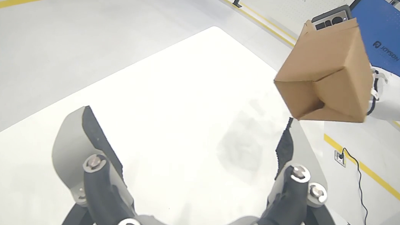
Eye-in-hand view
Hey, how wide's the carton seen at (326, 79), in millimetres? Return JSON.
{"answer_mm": 110}
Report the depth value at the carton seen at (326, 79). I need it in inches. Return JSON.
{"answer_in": 7.6}
